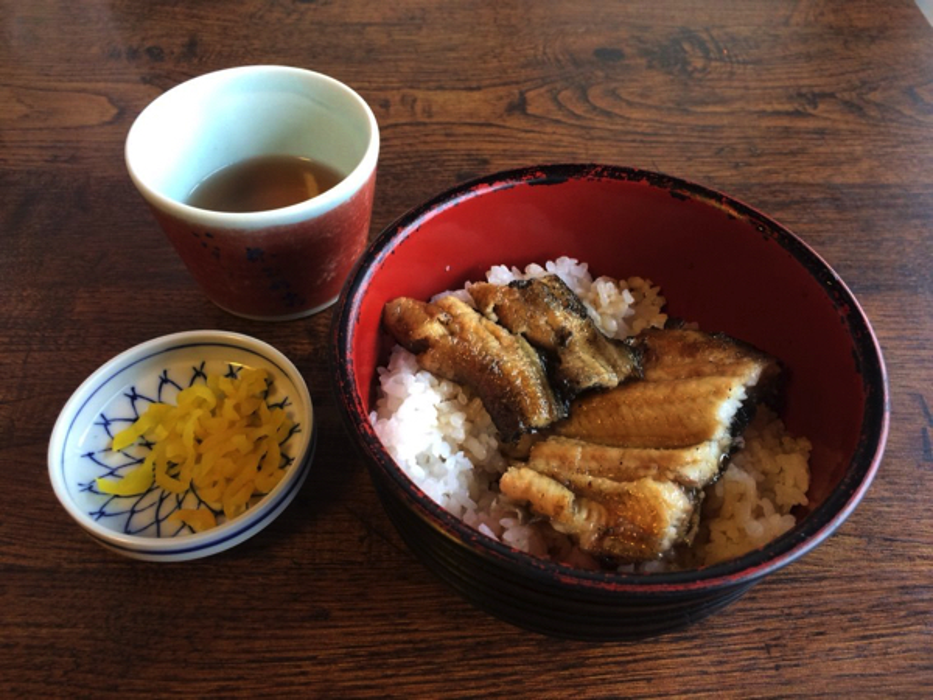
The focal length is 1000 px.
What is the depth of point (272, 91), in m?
0.36
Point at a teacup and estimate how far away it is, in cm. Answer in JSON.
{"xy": [238, 134], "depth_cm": 36.7}
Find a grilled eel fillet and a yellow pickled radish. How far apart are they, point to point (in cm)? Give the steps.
Grilled eel fillet: at (642, 445), depth: about 30.2 cm
Yellow pickled radish: at (209, 447), depth: about 31.0 cm
Offset in the image plane: about 13.2 cm
Depth offset = 31.0 - 30.2 = 0.8 cm
Straight-line distance = sqrt(offset in the image plane^2 + depth offset^2) = sqrt(13.2^2 + 0.8^2) = 13.2 cm
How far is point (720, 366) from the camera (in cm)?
31.1
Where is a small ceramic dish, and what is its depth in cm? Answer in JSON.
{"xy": [126, 405], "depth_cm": 32.6}
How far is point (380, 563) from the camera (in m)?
0.30
